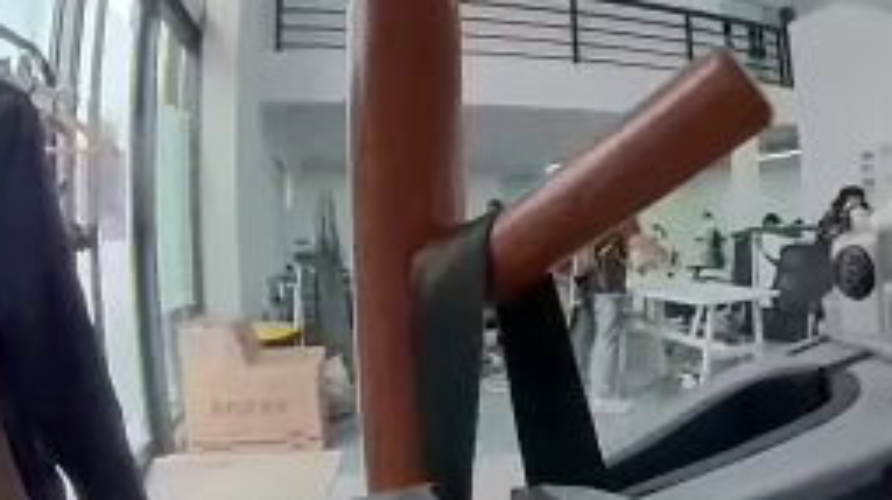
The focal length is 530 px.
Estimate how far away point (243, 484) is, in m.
2.153
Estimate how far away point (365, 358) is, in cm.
13.3
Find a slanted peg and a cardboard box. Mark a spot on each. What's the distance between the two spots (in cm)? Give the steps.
Slanted peg: pixel (638, 169), depth ≈ 9.6 cm
Cardboard box: pixel (257, 382), depth ≈ 251.1 cm
Gap across the image ≈ 129.4 cm
Depth gap = 251.1 − 9.6 = 241.5 cm
Distance = √(gap across the image² + depth gap²) = √(129.4² + 241.5²) = 274.0 cm
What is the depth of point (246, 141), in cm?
370.1
